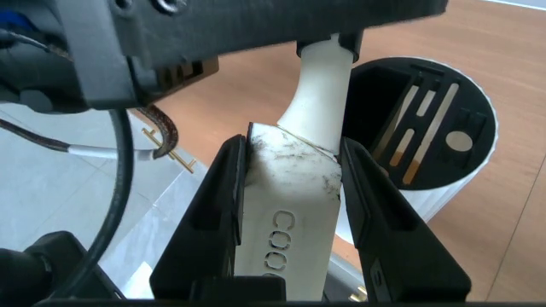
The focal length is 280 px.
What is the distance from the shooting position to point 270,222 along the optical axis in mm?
126

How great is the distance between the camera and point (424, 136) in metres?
0.233

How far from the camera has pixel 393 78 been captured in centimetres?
26.8

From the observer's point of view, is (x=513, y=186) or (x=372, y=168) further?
(x=513, y=186)

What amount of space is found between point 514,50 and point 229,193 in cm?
61.1

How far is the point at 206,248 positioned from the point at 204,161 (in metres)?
0.445

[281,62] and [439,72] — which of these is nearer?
[439,72]

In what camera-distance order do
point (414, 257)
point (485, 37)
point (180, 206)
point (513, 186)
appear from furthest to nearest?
1. point (180, 206)
2. point (485, 37)
3. point (513, 186)
4. point (414, 257)

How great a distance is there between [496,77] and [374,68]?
1.113ft

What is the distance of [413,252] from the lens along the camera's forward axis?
0.074 m

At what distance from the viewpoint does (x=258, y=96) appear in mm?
560

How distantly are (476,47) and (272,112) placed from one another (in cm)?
39.0

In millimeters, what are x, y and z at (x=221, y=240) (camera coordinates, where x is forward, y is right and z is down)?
(76, -14, 25)

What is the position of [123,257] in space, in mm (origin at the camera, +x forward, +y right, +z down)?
(1368, -737, 523)

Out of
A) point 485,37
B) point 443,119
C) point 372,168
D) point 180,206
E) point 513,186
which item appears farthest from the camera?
point 180,206

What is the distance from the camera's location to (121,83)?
0.274 ft

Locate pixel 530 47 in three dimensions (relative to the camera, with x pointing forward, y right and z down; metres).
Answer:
(0.475, 0.447, -0.181)

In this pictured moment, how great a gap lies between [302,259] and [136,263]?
4.804 feet

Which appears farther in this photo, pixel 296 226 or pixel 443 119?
pixel 443 119

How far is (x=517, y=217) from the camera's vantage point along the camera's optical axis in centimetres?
35.9

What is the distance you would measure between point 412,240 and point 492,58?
564 millimetres

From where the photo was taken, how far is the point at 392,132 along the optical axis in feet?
0.791

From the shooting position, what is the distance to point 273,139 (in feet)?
0.411
